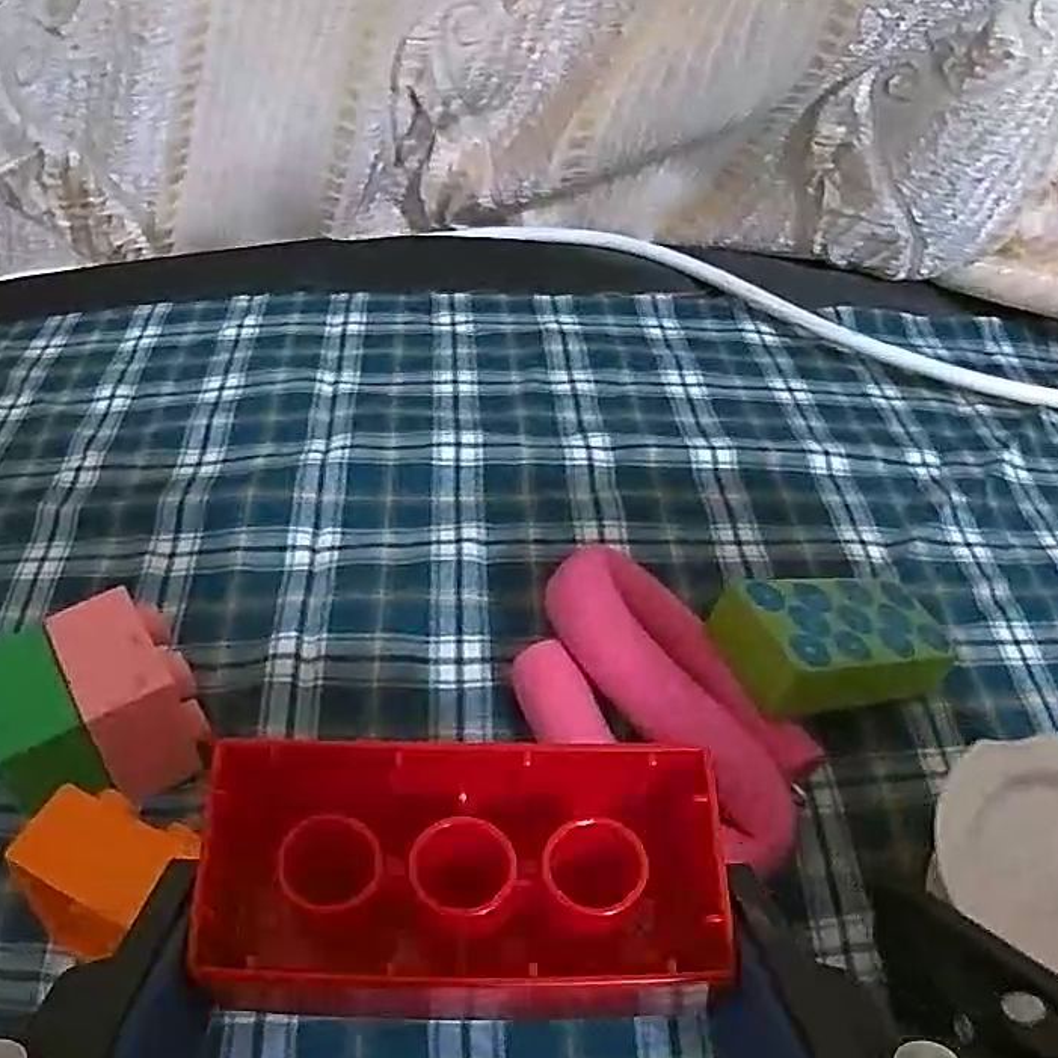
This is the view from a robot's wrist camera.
1. Suppose wrapping paper unrolled sideways across the frame reached the green brick at (809, 642) first and the red toy brick at (364, 874) second. Which edge, right or left, did it start at?
right
2. Which direction, right or left, would a camera pan that heads away from the red toy brick at (364, 874)?
right
3. Splitting the picture with one vertical line so the green brick at (809, 642) and the orange brick at (88, 861) land on different sides, which side gets the orange brick at (88, 861): left or right?
left
4. Dragging both straight at the camera, does the green brick at (809, 642) reach it before the red toy brick at (364, 874)?
no
